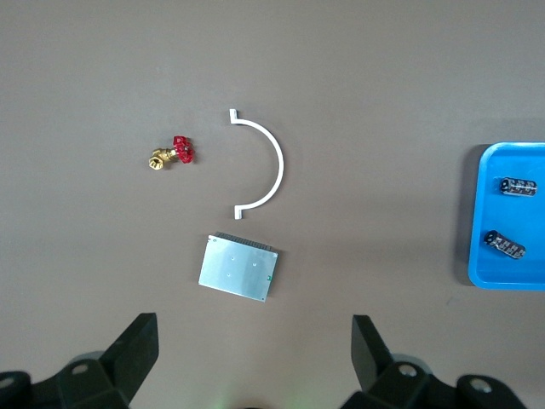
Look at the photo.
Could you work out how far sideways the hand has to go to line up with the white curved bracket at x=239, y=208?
5.5 centimetres left.
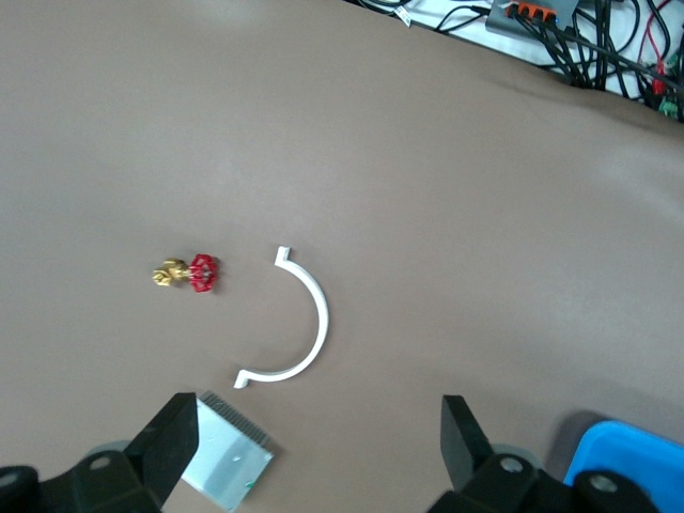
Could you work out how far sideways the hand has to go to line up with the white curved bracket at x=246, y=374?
12.0 centimetres left.
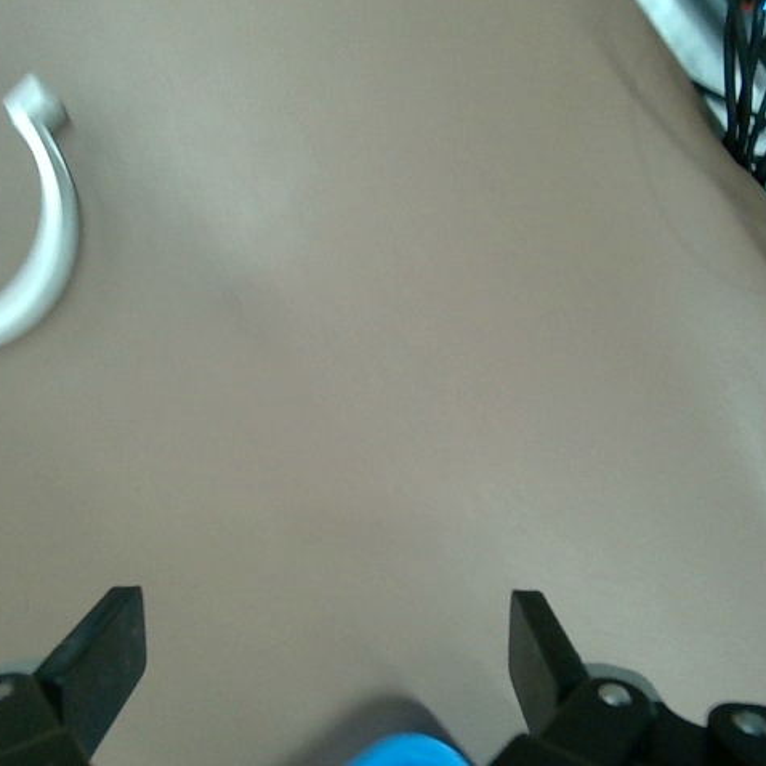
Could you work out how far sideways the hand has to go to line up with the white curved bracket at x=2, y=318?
21.2 centimetres left.
